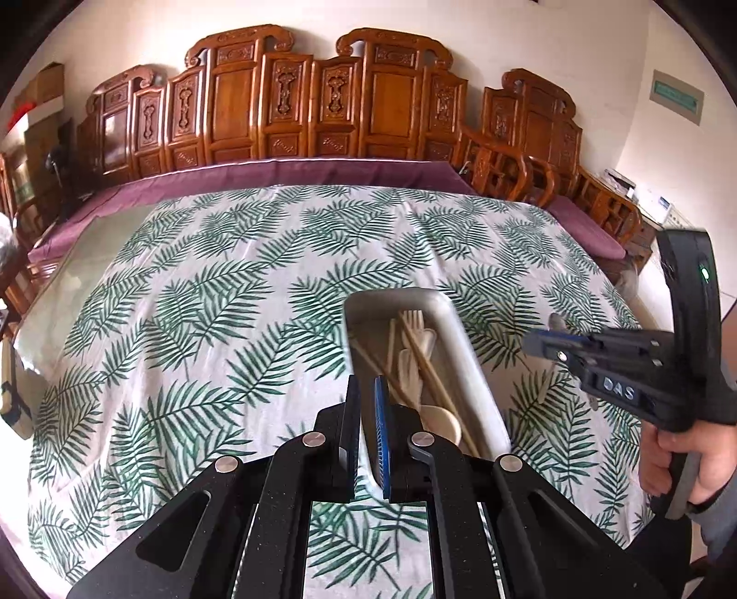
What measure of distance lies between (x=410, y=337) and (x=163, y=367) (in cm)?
29.8

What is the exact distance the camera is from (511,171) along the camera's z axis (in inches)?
31.72

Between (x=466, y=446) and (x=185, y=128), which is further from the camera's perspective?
(x=185, y=128)

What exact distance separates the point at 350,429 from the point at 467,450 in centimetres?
21.2

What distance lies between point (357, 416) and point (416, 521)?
0.611 ft

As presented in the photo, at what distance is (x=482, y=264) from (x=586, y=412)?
0.298m

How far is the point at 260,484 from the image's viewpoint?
0.226 feet

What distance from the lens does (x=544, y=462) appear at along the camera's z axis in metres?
0.236

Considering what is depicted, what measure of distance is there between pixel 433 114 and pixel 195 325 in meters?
1.275

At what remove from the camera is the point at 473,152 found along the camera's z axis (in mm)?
1000

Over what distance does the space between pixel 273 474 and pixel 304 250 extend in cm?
39.9

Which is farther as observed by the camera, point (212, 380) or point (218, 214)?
point (218, 214)

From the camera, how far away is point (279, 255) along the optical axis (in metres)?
0.418

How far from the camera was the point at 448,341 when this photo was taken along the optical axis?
316mm

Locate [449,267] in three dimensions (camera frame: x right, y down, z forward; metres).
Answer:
(0.132, -0.076, 0.443)

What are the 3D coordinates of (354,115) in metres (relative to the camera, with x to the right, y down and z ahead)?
(-0.058, -0.856, 1.007)

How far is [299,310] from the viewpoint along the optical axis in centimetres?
34.8

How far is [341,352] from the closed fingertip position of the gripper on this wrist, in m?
0.186

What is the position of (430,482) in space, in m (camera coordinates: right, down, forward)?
(0.017, 0.046, 0.066)

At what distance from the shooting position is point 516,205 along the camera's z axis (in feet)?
2.227

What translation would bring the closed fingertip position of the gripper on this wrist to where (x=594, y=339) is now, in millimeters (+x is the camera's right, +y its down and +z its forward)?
(176, -15, 37)

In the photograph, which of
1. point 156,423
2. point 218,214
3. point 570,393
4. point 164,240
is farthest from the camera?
point 218,214

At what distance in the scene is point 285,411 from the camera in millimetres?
259

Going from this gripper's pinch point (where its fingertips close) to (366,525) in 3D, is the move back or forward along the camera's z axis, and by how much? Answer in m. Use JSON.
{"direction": "forward", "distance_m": 0.064}

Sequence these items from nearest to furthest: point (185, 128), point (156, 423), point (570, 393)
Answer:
point (156, 423) → point (570, 393) → point (185, 128)

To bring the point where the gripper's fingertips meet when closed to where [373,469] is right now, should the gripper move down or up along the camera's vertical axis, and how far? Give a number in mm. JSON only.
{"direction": "down", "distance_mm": 90}
